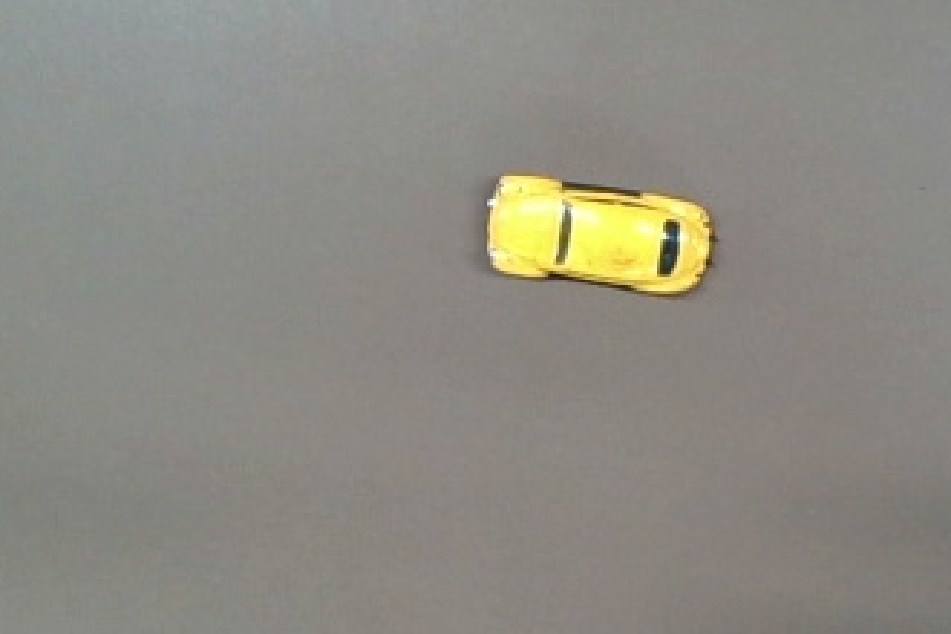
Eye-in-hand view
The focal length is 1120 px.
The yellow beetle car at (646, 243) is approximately 4.3 cm in width.
